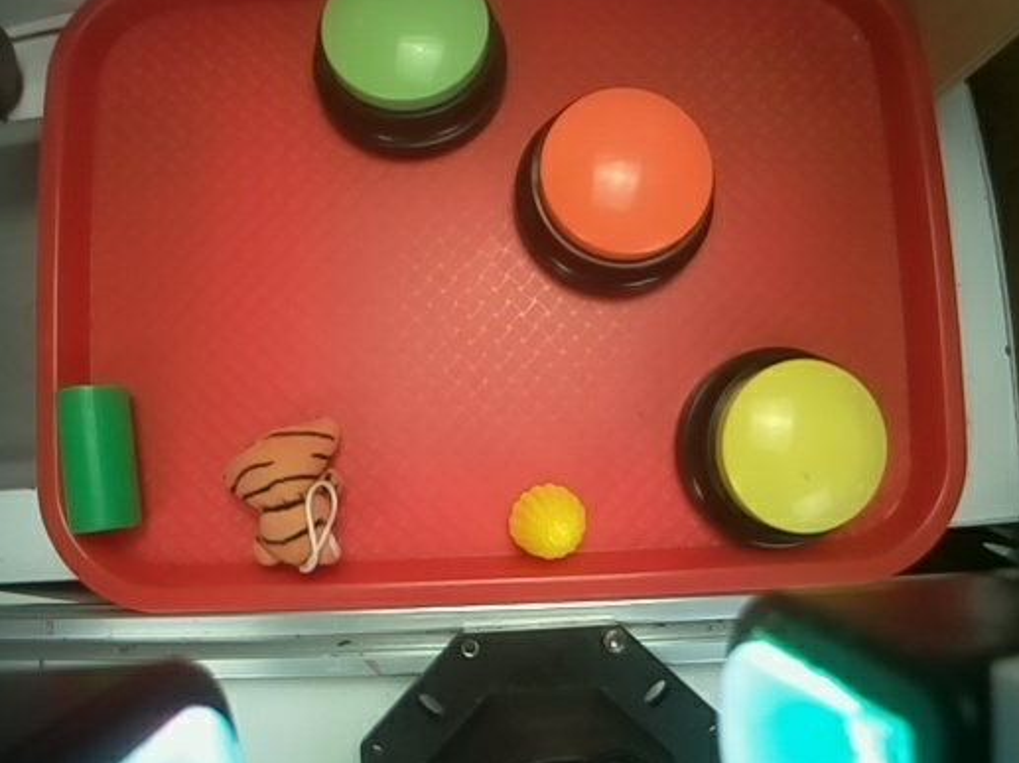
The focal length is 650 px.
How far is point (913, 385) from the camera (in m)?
0.296
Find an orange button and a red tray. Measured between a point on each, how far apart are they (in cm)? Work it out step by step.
Orange button: at (625, 176), depth ≈ 26.3 cm
Red tray: at (186, 219), depth ≈ 29.6 cm
Gap in the image plane ≈ 19.7 cm
Depth gap = 29.6 - 26.3 = 3.3 cm
Straight-line distance = √(gap in the image plane² + depth gap²) = √(19.7² + 3.3²) = 20.0 cm
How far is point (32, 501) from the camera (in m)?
0.292
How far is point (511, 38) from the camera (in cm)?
30.1
